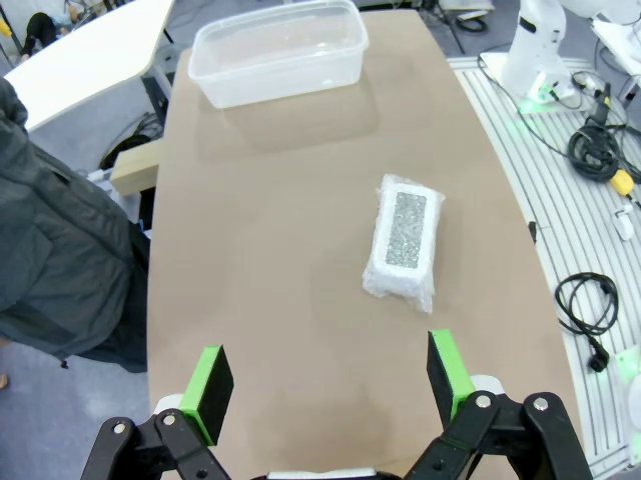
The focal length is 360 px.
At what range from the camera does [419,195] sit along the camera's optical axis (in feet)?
1.58

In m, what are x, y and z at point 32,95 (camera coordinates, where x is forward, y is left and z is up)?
(0.871, 0.990, 0.512)

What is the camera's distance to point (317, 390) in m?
0.44

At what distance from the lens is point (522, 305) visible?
45.6cm

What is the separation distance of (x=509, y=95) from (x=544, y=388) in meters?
0.72

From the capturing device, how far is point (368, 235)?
0.53 metres

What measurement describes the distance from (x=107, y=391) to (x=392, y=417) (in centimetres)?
145.5

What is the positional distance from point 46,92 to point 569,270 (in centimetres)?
149.7

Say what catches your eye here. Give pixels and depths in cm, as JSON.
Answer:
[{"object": "wrapped clock", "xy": [403, 239], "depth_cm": 45.6}, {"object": "rail", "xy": [591, 230], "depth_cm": 62.7}]

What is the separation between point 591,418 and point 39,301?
38.50 inches

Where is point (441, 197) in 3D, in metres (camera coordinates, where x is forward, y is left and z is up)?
(0.489, -0.164, 0.068)

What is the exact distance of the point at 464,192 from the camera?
0.54 metres

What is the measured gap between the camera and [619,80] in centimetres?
168.0

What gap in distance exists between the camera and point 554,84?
27.97 inches

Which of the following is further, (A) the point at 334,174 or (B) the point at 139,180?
(B) the point at 139,180

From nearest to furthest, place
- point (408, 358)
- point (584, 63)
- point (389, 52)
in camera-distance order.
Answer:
1. point (408, 358)
2. point (389, 52)
3. point (584, 63)

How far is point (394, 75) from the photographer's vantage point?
660mm

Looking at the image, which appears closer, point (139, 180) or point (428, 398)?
point (428, 398)
